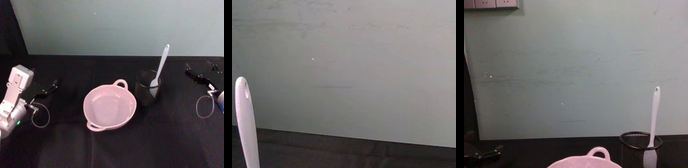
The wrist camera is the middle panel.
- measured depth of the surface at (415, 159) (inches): 15.1
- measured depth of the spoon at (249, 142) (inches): 7.6
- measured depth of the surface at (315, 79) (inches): 32.1
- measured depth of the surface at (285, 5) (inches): 29.1
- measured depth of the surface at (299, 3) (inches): 28.5
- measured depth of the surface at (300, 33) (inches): 30.0
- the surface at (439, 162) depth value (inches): 14.6
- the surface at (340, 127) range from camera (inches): 34.1
